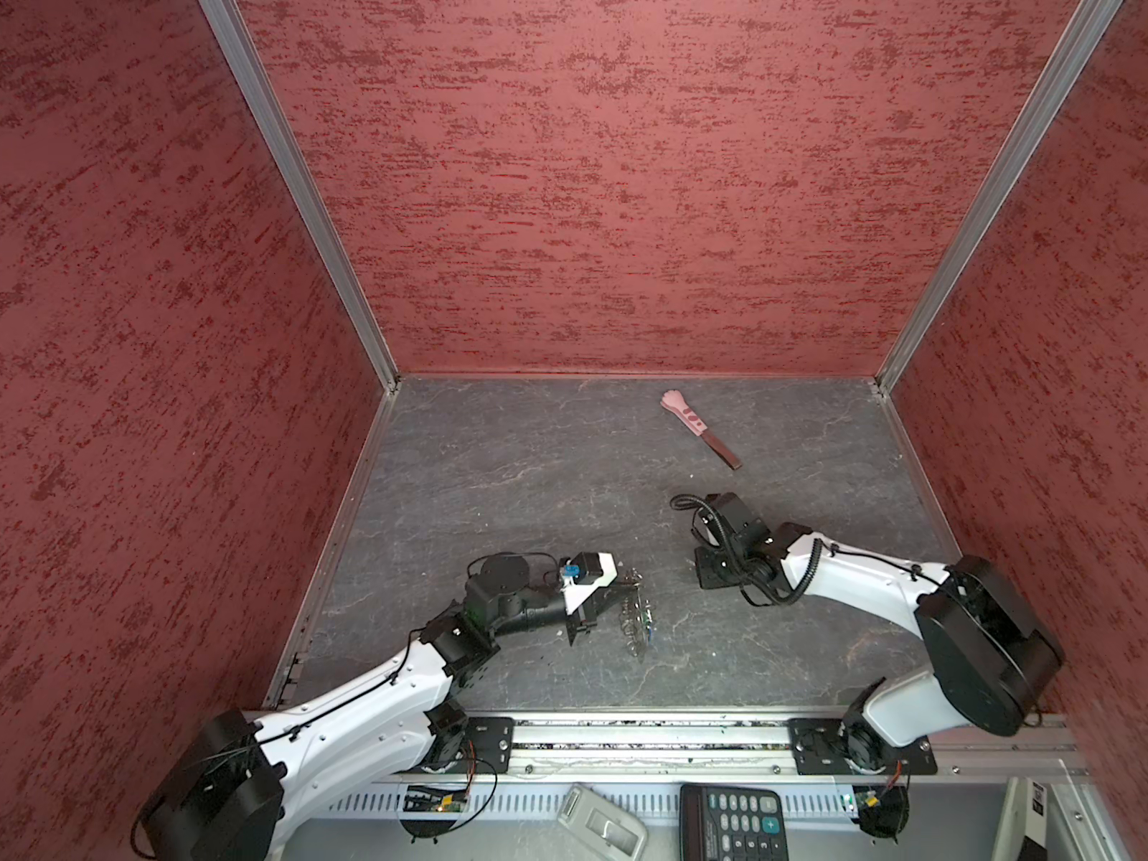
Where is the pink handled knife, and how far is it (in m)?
(674, 400), 1.153 m
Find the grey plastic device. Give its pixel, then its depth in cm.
(610, 829), 68.2 cm
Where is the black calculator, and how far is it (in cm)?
(717, 821), 67.6 cm
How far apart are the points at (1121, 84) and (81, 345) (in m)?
1.31
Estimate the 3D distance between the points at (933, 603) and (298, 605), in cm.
98.5
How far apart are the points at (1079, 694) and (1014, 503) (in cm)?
28.9
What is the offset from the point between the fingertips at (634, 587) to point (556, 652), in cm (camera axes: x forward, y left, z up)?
11.5, 12.2, -14.0
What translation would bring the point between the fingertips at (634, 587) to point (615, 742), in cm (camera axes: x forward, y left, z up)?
4.0, 2.7, -24.1
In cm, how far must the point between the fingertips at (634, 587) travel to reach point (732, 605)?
25.7
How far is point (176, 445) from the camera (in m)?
0.67
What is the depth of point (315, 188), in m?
0.92
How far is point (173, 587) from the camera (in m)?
0.66
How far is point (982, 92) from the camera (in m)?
0.81
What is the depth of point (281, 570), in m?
0.88
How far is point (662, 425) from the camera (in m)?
1.15
